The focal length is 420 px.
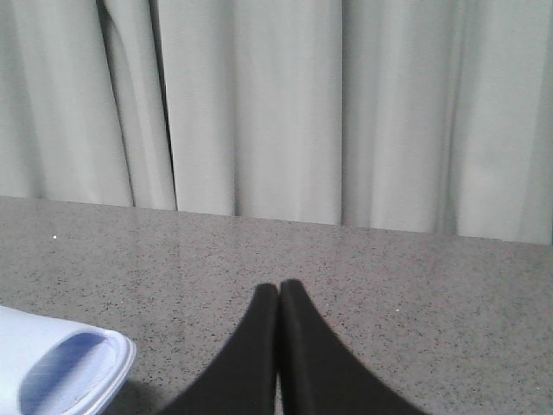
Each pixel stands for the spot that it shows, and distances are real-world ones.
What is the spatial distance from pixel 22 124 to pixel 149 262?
362 millimetres

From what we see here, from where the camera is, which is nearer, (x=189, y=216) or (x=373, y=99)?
(x=373, y=99)

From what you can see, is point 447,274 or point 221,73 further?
point 221,73

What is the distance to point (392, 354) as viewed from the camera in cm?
38.8

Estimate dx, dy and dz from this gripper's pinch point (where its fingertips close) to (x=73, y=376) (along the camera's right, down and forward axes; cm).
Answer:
(-13.5, 8.4, 16.1)

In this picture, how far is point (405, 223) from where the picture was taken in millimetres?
623

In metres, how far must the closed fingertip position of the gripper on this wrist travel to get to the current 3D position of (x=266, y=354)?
0.039

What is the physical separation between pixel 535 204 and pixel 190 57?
0.513 meters

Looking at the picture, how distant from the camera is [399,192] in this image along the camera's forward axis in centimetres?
60.8

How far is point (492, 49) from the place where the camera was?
53.5 cm

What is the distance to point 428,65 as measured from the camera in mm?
550

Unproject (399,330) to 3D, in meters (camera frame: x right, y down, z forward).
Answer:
(0.118, 0.130, 0.419)

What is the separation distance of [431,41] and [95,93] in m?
0.480

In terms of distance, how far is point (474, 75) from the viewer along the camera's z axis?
1.820 feet

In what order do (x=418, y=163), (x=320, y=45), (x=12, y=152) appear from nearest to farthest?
1. (x=320, y=45)
2. (x=418, y=163)
3. (x=12, y=152)

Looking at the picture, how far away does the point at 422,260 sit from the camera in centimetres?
54.6

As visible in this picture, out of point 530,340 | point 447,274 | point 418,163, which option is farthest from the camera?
point 418,163

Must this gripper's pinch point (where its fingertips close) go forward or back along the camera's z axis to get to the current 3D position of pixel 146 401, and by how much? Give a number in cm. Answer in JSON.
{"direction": "forward", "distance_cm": 21.8}

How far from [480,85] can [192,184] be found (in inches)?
16.96

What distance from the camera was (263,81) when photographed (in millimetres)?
610

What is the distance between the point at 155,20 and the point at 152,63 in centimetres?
5.9

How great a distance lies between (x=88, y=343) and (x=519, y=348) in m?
0.372

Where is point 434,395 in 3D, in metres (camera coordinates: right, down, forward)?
(0.125, 0.159, 0.345)

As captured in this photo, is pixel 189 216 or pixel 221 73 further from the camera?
pixel 189 216

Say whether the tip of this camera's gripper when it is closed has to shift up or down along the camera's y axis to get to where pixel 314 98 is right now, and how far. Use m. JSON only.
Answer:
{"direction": "up", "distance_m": 0.168}

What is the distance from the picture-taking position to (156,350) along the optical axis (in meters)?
0.388

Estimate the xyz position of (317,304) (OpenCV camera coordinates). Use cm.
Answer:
(4.1, 11.4, 45.5)
